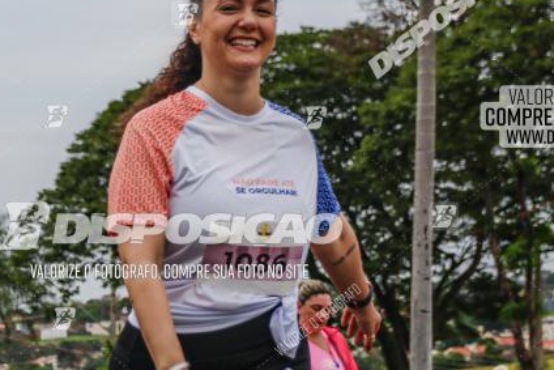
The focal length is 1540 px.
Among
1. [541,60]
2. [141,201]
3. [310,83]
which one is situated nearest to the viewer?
[141,201]

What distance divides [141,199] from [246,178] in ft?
0.93

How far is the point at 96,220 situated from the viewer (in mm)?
22771

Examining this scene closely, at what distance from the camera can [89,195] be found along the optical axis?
27.4 meters

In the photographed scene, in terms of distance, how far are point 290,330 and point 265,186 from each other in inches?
15.0

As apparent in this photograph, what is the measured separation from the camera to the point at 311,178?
13.8 ft

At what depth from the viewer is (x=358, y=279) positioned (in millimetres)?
4581

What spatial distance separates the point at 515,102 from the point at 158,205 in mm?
16862

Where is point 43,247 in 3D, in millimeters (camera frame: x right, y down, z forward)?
(-4429, 1187, 29140)

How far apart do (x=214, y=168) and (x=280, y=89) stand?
86.4ft

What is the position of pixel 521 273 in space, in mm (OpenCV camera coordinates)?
(4428, 1613, 28221)

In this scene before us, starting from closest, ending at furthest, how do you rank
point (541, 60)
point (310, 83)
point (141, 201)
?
1. point (141, 201)
2. point (541, 60)
3. point (310, 83)

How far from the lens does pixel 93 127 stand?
96.7 feet

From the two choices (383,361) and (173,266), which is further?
(383,361)

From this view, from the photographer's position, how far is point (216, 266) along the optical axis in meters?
3.95

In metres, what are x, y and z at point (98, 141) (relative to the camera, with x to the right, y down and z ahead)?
(-3.23, -0.78, 27.93)

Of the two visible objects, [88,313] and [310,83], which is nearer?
[88,313]

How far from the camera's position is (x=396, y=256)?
95.5ft

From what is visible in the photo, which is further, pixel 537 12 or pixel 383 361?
pixel 383 361

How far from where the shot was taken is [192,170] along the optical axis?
4.03 metres

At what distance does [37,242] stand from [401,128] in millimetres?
6604

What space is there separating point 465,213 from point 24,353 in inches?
526

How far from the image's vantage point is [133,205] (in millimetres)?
3953
